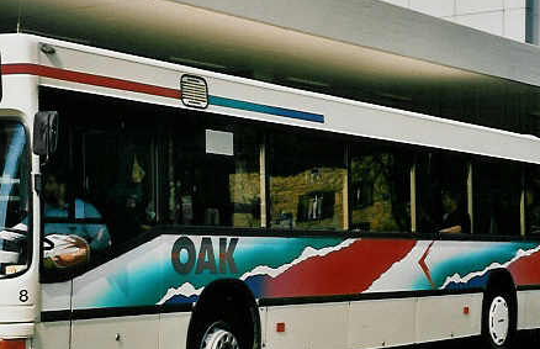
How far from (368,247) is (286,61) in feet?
20.7

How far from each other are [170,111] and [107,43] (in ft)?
24.5

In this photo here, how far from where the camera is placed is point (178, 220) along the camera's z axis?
9678mm

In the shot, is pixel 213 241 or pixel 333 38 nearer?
pixel 213 241

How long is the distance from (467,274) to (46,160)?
777cm

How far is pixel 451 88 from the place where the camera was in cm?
2150

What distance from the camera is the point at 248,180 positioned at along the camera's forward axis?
10.6 metres

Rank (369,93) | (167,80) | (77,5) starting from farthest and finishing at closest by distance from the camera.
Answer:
1. (369,93)
2. (77,5)
3. (167,80)

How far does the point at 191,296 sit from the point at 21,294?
2160mm

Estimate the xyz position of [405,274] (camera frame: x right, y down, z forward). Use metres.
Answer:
(1.61, 1.19, 13.16)

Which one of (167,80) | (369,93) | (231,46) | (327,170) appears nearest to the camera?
(167,80)

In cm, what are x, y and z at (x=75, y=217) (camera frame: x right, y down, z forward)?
(-151, 33, 847)

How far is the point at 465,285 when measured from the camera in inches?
568

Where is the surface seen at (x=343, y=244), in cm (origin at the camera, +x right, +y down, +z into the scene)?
(80, 77, 1206)

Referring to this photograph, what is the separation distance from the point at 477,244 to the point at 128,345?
696 centimetres

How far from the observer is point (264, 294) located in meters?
10.7

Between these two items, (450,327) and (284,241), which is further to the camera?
(450,327)

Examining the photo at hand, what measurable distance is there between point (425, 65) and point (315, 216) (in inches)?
314

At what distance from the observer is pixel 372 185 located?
12641 mm

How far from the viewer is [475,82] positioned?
20840 millimetres

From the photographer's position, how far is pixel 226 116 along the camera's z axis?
10.4m

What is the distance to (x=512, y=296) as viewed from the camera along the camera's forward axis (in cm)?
1563
